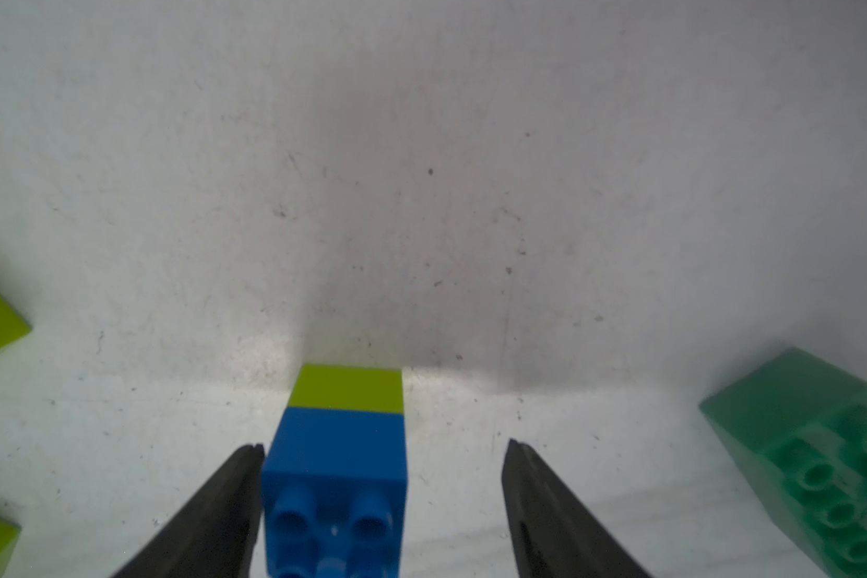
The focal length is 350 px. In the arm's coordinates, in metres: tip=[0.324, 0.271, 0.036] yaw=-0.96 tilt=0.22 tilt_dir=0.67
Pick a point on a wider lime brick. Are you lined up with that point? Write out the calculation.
Wider lime brick: pixel (329, 387)
Spot straight below the gripper: (385, 465)
Offset right in the image ≈ -0.017 m
Offset up in the image ≈ 0.016 m
Image right, in the arm's axes = (cos(yaw), sin(yaw)) = (cos(-0.96), sin(-0.96)) = (0.574, -0.819)
Image up, in the arm's axes = (-sin(yaw), cos(yaw)) = (0.819, 0.574)
Move = offset right * image right + offset up * image up = -0.017 * (0.574, -0.819) + 0.016 * (0.819, 0.574) = (0.003, 0.023) m
Target = tip + move = (0.324, 0.271) + (0.003, 0.023) = (0.327, 0.294) m
Distance to move = sqrt(0.003^2 + 0.023^2) = 0.023 m
Lined up (within 0.02 m)? 0.023 >= 0.02, so no
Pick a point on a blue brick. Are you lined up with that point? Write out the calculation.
Blue brick: pixel (335, 463)
Spot straight below the gripper: (385, 465)
Offset right in the image ≈ -0.012 m
Offset up in the image ≈ 0.013 m
Image right, in the arm's axes = (cos(yaw), sin(yaw)) = (cos(-0.96), sin(-0.96)) = (0.574, -0.819)
Image up, in the arm's axes = (-sin(yaw), cos(yaw)) = (0.819, 0.574)
Move = offset right * image right + offset up * image up = -0.012 * (0.574, -0.819) + 0.013 * (0.819, 0.574) = (0.004, 0.017) m
Target = tip + move = (0.324, 0.271) + (0.004, 0.017) = (0.328, 0.288) m
Distance to move = sqrt(0.004^2 + 0.017^2) = 0.017 m
Lined up (within 0.02 m)? 0.017 < 0.02, so yes
